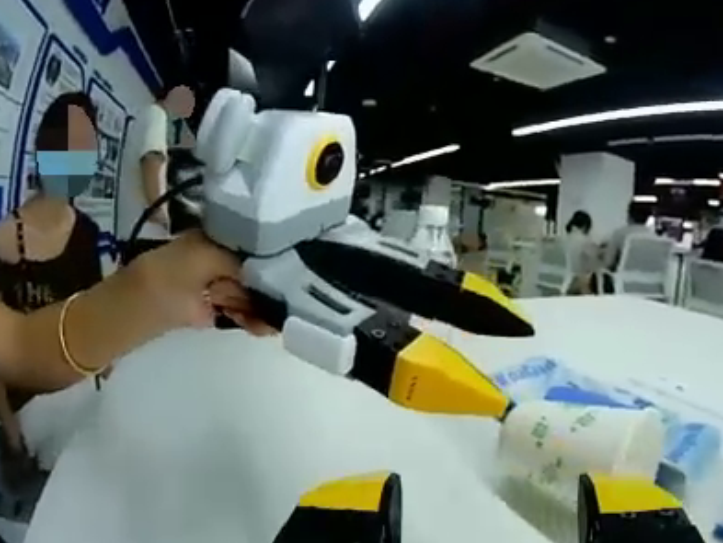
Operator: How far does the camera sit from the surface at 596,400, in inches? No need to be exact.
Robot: 11 in
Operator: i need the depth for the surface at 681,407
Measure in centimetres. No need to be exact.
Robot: 28 cm
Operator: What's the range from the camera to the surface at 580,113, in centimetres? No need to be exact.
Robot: 377 cm
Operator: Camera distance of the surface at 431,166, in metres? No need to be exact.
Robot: 5.05 m
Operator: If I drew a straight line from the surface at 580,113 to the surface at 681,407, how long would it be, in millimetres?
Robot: 4548 mm
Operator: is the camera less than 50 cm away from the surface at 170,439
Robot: yes
